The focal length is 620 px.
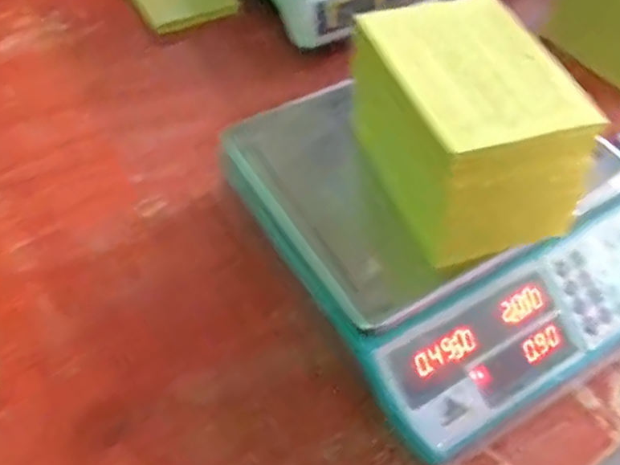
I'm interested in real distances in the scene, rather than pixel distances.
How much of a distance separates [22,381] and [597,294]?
469 mm

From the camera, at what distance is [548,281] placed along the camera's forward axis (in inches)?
19.64

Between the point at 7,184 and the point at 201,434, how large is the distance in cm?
32.9

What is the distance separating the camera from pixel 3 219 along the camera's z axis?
0.597 m

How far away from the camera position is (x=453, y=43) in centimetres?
45.4

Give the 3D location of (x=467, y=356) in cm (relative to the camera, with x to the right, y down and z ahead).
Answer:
(11.9, 9.4, 47.0)

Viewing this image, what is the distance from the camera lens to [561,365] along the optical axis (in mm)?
488

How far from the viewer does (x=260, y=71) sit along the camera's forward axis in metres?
0.692

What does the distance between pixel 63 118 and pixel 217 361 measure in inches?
13.49

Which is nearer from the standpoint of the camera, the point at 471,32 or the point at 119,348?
the point at 471,32

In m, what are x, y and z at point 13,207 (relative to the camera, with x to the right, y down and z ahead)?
(-0.288, -0.024, 0.609)

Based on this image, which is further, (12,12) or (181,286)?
(12,12)

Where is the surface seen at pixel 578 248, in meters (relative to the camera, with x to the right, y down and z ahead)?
(0.218, 0.013, 0.504)

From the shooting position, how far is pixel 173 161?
0.640 meters

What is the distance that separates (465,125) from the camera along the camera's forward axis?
0.400m

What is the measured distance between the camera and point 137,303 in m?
0.554

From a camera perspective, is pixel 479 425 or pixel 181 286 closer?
pixel 479 425

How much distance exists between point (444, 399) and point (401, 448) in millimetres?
59

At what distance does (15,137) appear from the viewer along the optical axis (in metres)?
0.666

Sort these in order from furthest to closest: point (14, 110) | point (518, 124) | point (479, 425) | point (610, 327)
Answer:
point (14, 110)
point (610, 327)
point (479, 425)
point (518, 124)

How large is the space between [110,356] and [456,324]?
0.925 ft

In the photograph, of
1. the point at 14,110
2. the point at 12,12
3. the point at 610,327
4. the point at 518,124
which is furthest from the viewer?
the point at 12,12

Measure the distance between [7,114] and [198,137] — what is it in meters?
0.222
